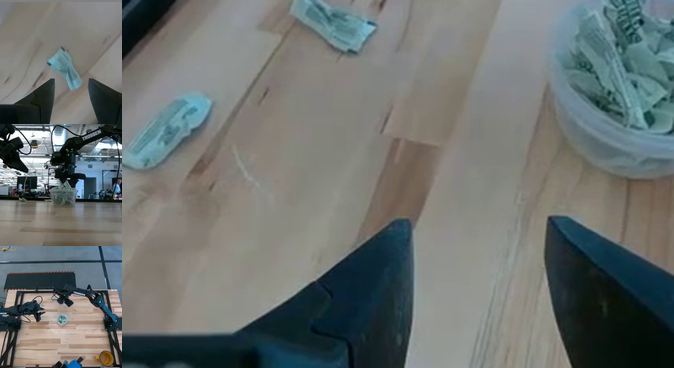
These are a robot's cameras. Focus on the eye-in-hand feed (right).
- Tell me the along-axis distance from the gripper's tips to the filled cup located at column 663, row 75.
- 132 millimeters
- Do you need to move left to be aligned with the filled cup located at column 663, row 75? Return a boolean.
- false
